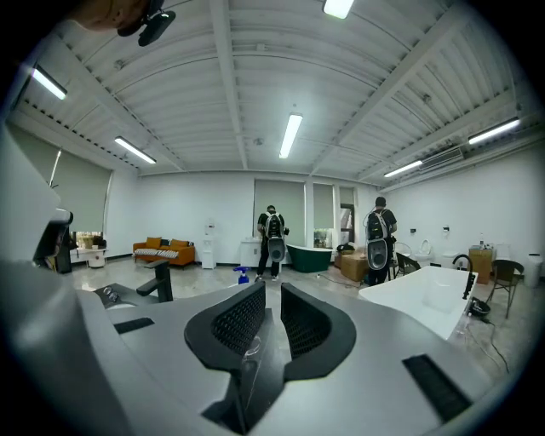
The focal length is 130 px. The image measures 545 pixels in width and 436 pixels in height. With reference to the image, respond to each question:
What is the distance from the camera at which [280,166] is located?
3.466 metres

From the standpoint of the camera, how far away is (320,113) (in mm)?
1662

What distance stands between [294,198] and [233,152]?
83.26 inches

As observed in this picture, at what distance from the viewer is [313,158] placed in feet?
10.076

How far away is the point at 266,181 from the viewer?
12.284ft

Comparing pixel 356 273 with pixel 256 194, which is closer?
pixel 356 273

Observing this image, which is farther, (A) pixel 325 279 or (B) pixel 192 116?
(A) pixel 325 279

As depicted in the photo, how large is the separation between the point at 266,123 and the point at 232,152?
1.288 metres

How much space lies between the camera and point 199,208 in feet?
11.106

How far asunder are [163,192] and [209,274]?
290.9 cm

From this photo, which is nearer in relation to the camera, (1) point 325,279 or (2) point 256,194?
(1) point 325,279

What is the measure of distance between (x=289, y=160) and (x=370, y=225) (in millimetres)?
2479

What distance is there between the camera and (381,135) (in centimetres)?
182.1

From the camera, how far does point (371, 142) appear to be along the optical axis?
82.00 inches

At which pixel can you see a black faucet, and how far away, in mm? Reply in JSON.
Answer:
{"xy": [159, 283], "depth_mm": 331}

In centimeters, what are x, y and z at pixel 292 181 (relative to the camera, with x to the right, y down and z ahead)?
(58.8, -112.1, 381.3)

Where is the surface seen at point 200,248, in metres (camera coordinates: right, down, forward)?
(-2.066, 0.846, 3.332)

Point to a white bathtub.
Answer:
[426, 295]

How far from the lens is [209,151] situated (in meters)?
2.753
